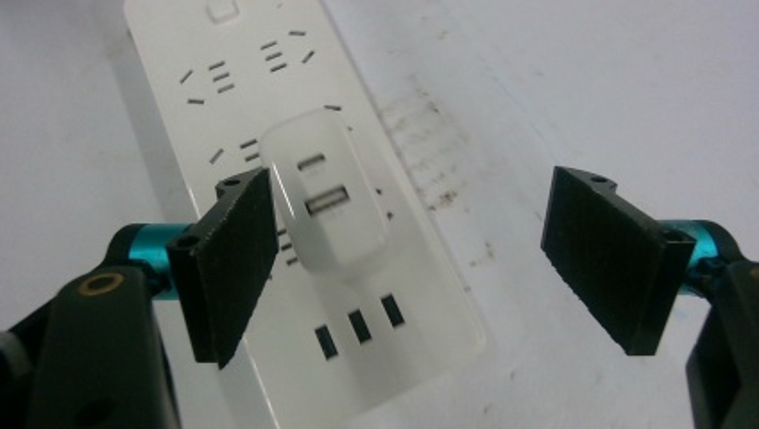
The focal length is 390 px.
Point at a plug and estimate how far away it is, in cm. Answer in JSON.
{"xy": [328, 204], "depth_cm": 16.0}
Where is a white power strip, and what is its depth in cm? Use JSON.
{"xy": [364, 326], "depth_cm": 14.9}
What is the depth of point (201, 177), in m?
0.16
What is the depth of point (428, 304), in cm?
15.1
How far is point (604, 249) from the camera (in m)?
0.09
